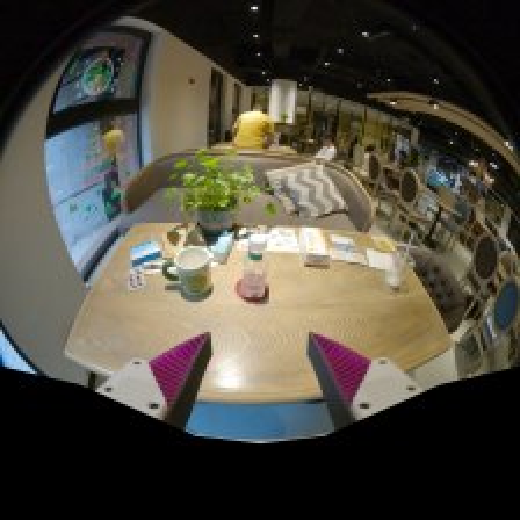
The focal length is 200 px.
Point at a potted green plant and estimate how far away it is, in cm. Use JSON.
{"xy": [214, 191], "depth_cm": 57.8}
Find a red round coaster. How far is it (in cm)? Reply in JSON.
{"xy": [240, 291], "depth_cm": 52.2}
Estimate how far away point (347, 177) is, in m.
1.426
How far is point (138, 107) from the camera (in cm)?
116.4
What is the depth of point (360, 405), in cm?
6.1
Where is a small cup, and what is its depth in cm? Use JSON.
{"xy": [198, 282], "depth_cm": 46.6}
